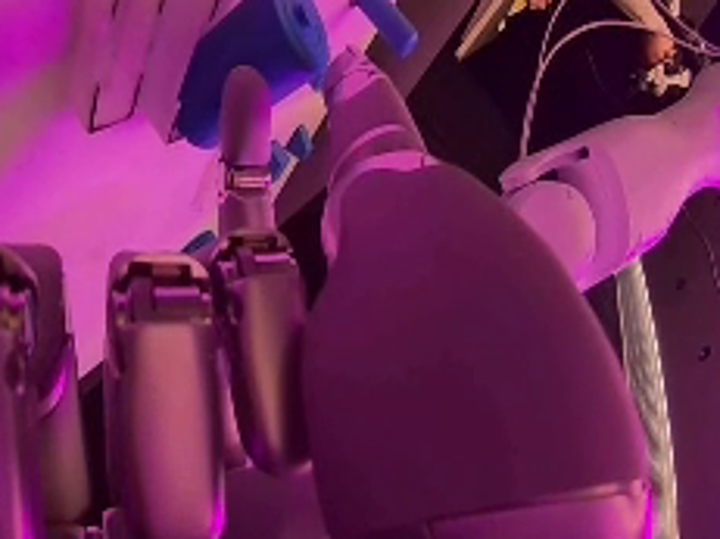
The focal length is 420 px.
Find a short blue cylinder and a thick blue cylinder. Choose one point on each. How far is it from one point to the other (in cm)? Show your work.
Short blue cylinder: at (381, 10), depth ≈ 22.5 cm
Thick blue cylinder: at (278, 26), depth ≈ 12.1 cm
Gap across the image ≈ 6.7 cm
Depth gap = 22.5 - 12.1 = 10.4 cm
Straight-line distance = sqrt(gap across the image^2 + depth gap^2) = sqrt(6.7^2 + 10.4^2) = 12.4 cm
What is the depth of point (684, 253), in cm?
212.3
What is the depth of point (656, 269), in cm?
233.3
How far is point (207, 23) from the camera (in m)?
0.13
